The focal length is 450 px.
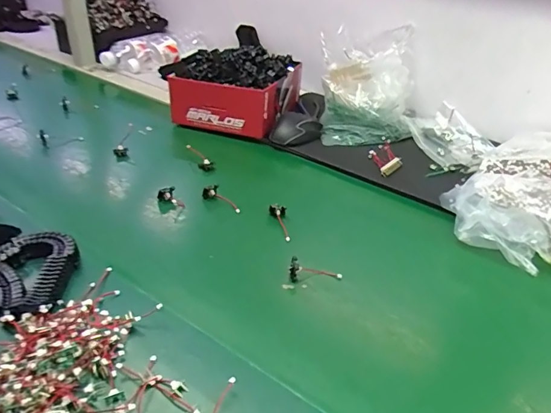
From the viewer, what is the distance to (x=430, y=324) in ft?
2.062

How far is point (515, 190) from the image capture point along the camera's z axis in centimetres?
64.7

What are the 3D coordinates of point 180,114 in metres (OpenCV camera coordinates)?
(-0.179, -0.174, 0.855)

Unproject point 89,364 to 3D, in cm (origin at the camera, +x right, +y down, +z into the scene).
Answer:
(-16.3, 13.8, 39.8)

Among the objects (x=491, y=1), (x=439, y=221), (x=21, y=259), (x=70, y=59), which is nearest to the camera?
(x=21, y=259)

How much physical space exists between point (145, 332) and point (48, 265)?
0.482 feet

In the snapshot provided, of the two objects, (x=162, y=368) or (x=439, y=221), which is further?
(x=439, y=221)

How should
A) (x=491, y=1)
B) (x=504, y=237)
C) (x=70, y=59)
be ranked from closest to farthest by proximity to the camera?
(x=504, y=237)
(x=491, y=1)
(x=70, y=59)

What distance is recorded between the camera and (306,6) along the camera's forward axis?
1257 millimetres

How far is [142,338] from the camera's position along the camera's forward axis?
435 mm

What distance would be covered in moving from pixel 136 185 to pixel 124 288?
317 millimetres

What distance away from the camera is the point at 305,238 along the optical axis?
26.17 inches

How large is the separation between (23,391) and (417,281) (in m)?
0.485

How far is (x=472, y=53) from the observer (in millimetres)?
847

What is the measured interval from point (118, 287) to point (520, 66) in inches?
30.54

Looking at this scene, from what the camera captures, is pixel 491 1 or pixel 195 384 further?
pixel 491 1

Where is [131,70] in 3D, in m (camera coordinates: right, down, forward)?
(-0.350, -0.332, 1.103)

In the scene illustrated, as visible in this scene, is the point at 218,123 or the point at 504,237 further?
the point at 218,123

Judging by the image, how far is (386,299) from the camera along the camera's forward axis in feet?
2.112

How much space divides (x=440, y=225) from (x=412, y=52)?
43.5 cm

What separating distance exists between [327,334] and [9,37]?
1.241 m

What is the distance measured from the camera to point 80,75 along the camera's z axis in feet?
3.511

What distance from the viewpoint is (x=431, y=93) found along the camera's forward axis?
91.0cm
